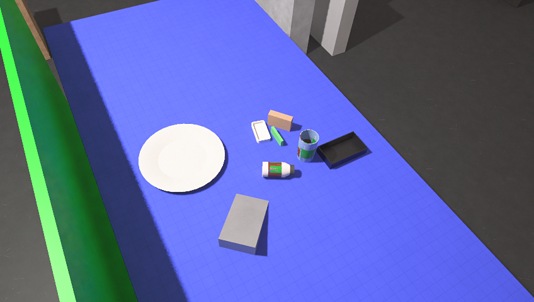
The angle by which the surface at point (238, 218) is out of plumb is 74 deg.
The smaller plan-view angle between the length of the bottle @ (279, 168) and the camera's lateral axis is 1 deg.
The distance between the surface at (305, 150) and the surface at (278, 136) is 4.5 in.
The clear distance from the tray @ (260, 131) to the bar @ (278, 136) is 0.4 in.
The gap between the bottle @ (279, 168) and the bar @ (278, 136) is 3.1 in.
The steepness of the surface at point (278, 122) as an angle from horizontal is 90 deg.
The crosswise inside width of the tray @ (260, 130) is 1.4 in.
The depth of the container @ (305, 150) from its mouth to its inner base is 3.4 in.
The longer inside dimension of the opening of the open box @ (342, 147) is 5.1 in.
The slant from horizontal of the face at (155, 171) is 17 deg.
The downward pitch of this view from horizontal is 53 deg.
